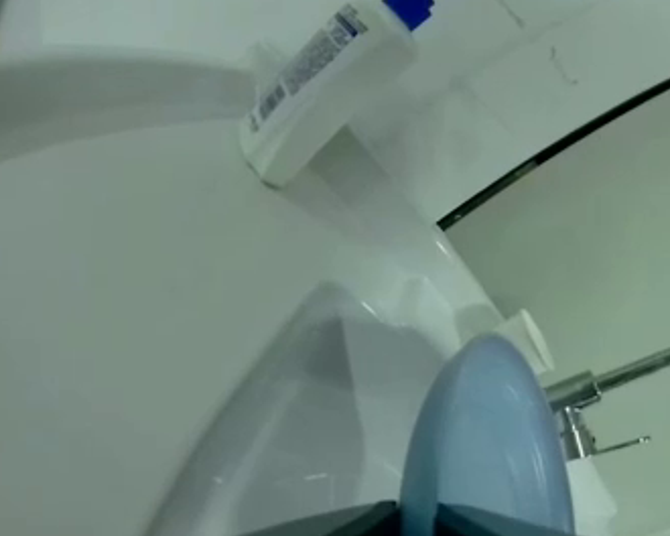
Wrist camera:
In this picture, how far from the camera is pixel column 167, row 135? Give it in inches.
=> approx. 7.8 in
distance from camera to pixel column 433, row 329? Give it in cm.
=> approx. 26.3 cm
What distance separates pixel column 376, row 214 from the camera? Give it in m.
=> approx. 0.303 m
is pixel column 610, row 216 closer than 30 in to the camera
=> yes
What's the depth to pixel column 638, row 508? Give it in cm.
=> approx. 46.5 cm
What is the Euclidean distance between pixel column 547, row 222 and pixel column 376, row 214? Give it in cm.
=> approx. 28.4 cm
